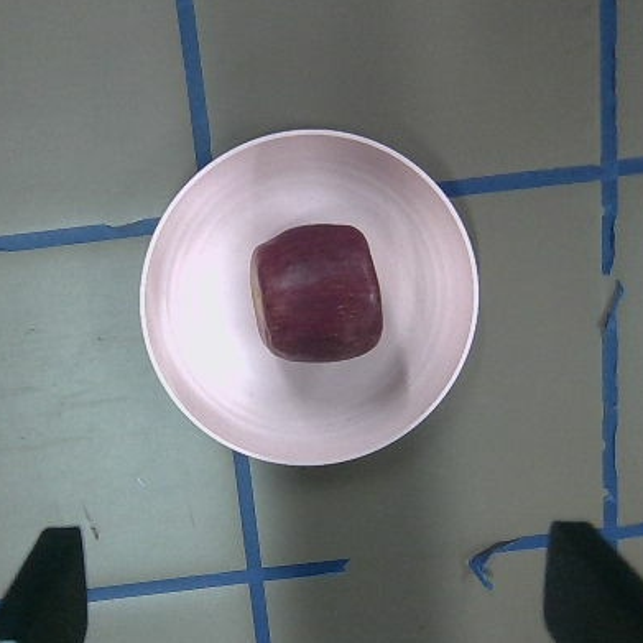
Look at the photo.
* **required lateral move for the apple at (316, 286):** right
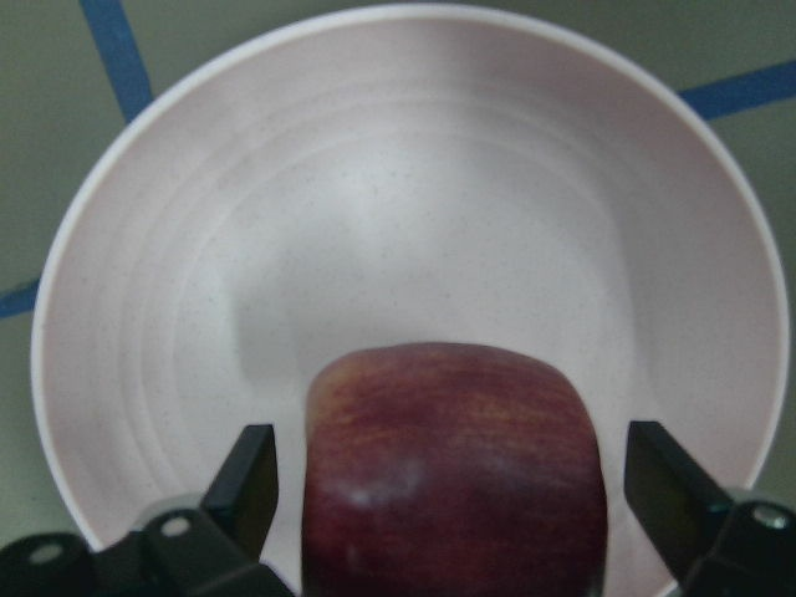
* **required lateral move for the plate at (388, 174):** left
